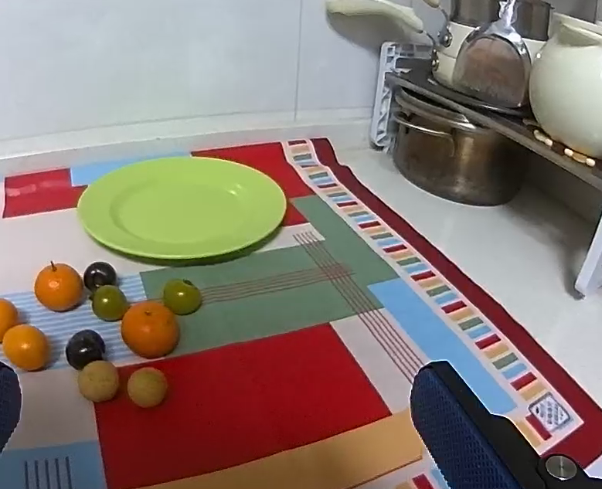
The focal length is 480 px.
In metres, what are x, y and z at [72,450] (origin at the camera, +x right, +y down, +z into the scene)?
(-0.133, 0.128, 0.245)

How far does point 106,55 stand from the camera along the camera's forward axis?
0.500m

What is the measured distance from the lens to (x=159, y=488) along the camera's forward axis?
0.237m

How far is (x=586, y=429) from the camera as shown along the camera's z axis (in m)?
0.297

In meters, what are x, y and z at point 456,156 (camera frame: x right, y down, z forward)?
(0.194, -0.105, 0.560)

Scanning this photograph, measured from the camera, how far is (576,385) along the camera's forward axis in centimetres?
33.6

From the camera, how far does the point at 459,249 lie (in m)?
0.497

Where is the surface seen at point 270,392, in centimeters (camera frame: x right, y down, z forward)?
(-1.8, 10.0, 31.3)

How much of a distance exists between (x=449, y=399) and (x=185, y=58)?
55.1 cm

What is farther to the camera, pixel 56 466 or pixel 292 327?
pixel 292 327

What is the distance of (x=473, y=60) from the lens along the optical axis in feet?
1.663

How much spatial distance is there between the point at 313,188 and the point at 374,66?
0.773 ft

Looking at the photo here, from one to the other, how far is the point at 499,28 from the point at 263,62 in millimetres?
307

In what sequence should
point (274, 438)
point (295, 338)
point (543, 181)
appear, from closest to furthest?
point (274, 438), point (295, 338), point (543, 181)

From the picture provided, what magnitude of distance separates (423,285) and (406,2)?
44.4 cm

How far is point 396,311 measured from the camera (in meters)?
0.400

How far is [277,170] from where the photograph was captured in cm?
60.4

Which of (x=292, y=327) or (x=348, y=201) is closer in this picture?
(x=292, y=327)

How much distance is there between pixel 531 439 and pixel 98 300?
13.30 inches

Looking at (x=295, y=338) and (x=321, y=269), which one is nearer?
(x=295, y=338)

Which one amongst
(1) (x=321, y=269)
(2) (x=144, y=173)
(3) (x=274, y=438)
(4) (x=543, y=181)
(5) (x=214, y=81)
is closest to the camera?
(3) (x=274, y=438)

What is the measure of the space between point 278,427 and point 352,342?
0.327 feet

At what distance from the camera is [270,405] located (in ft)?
0.992
